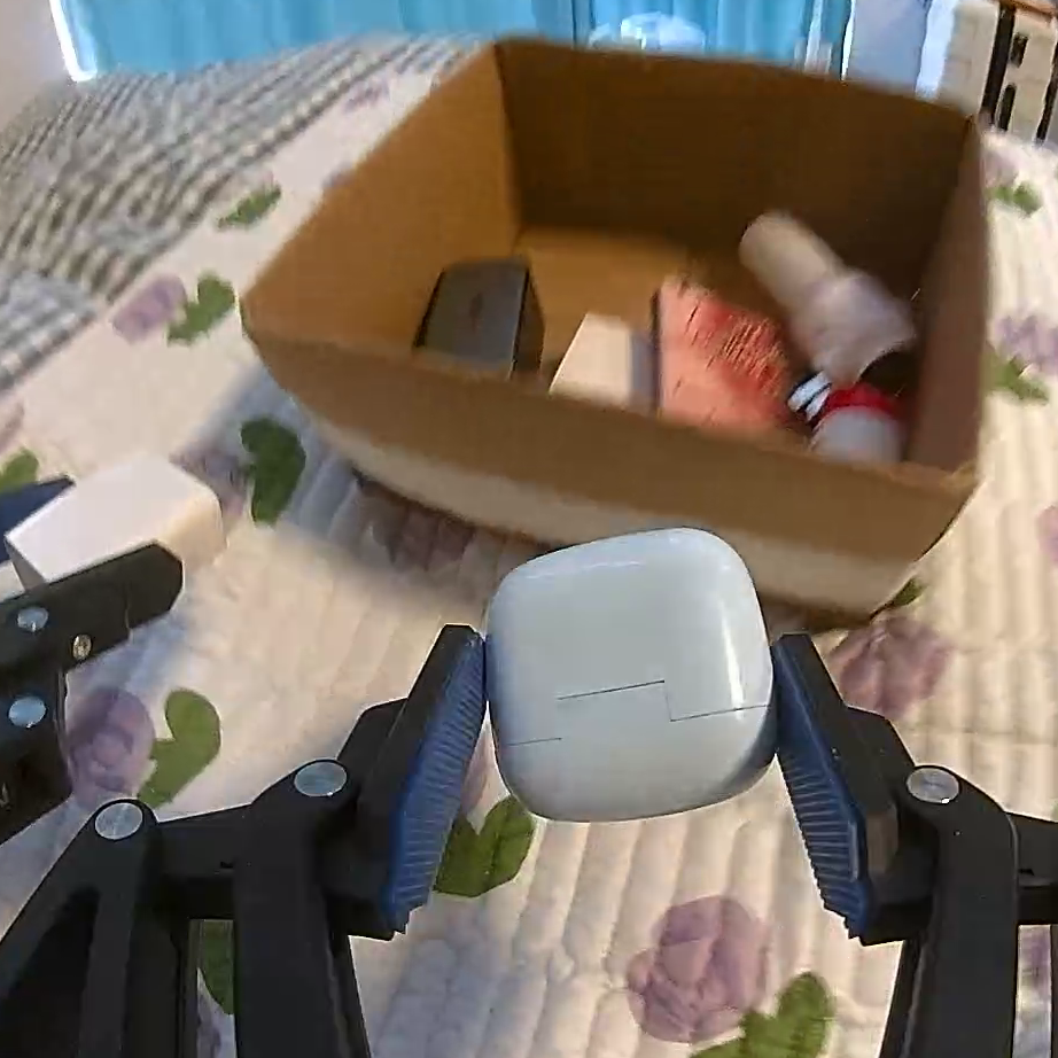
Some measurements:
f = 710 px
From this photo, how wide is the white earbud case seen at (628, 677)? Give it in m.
Somewhere near 0.043 meters.
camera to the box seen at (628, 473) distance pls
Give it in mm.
I'd estimate 184 millimeters.
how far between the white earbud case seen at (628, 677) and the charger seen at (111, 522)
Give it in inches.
Estimated: 4.7 inches.
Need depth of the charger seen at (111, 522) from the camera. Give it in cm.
Roughly 12.8 centimeters.
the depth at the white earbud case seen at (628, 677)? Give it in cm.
Approximately 10.0 centimeters.
